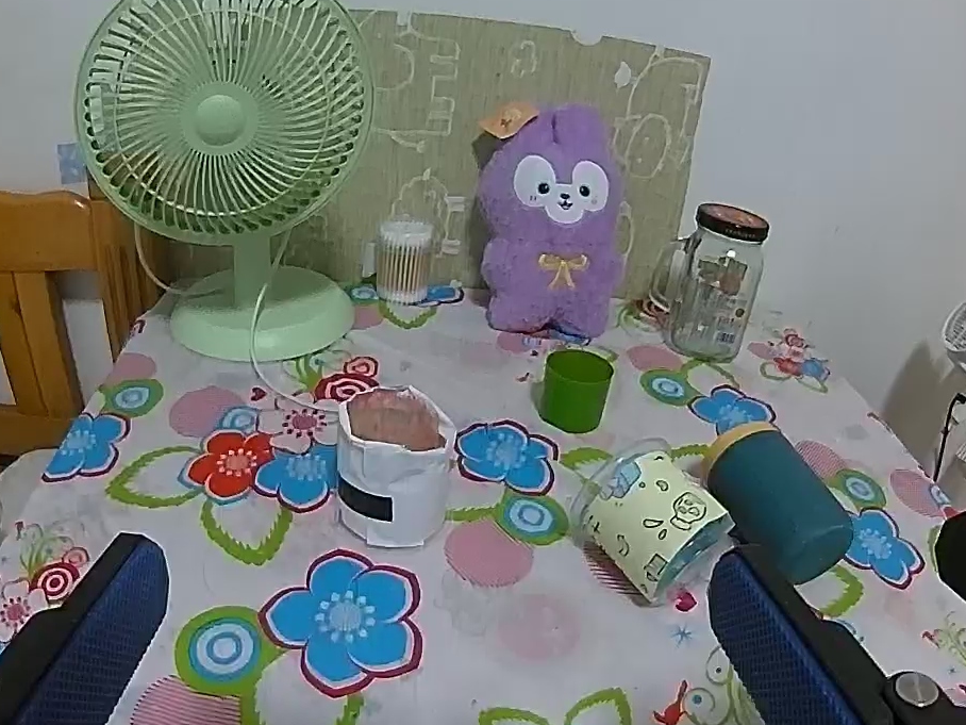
Query: Would a sticker reading 'bigger of the pair' be misplaced if it went on the purple plush toy rather than the small green cup at [578, 380]?
A. yes
B. no
Result: B. no
Query: Seen from in front of a backlit sign showing this photo, does the green desk fan appear to the right or left of the white paper-wrapped cup at [395, 491]?
A. right
B. left
Result: B. left
Query: In image pixel coordinates, with x growing rightward, does the white paper-wrapped cup at [395, 491] have a smaller x value than the purple plush toy?
A. no
B. yes
Result: B. yes
Query: If a cord tied at the lens exactly reached the white paper-wrapped cup at [395, 491], would it be too short for the purple plush toy?
A. yes
B. no
Result: A. yes
Query: Packing a shelf left to right in the order shown in the photo, does the small green cup at [578, 380] go in after or before the green desk fan?
A. after
B. before
Result: A. after
Query: Is a small cleared corner of the counter enough for the purple plush toy if it's enough for the small green cup at [578, 380]?
A. no
B. yes
Result: A. no
